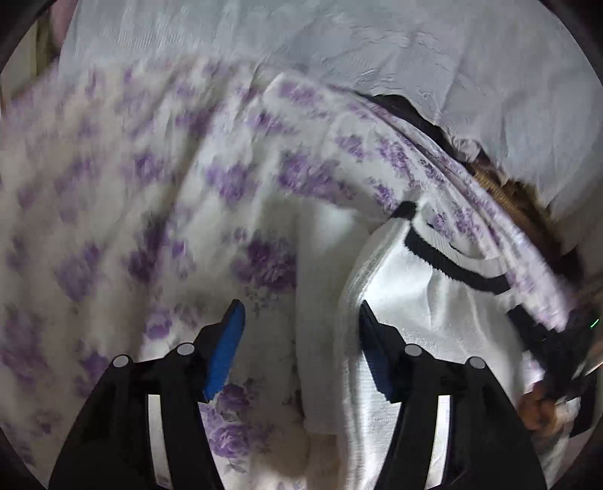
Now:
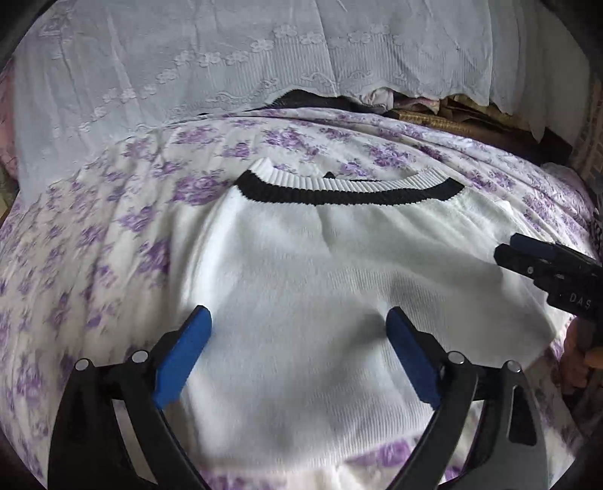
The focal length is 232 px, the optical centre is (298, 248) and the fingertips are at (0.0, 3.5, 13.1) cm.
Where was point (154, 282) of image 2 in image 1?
[262, 303]
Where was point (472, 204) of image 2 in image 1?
[509, 305]
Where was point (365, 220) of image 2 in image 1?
[453, 298]
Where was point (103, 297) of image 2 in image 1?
[175, 291]
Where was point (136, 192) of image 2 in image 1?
[224, 134]
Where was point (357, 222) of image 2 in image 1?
[448, 298]
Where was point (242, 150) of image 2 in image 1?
[356, 147]
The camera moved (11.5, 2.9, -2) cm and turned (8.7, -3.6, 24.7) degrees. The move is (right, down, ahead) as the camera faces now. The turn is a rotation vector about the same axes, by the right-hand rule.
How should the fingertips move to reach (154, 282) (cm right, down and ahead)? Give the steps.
Match in image 1: (262, 303)
Lens distortion: too large to triangulate
Depth ≈ 15.1 cm
Right of the camera ≈ -11.0 cm
Down from the camera ≈ 2.6 cm
Offset = (right, down, depth) − fingertips = (-11.0, 2.6, 15.1) − (0.0, 3.5, 13.1) = (-11.0, -0.9, 2.0) cm
Between the fingers? no
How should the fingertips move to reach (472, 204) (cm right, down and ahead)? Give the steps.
Match in image 1: (509, 305)
Lens distortion: too large to triangulate
Depth ≈ 21.4 cm
Right of the camera ≈ 20.6 cm
Down from the camera ≈ -5.2 cm
Offset = (right, down, depth) − fingertips = (20.6, -5.2, 21.4) − (0.0, 3.5, 13.1) = (20.6, -8.7, 8.3) cm
Between the fingers? no
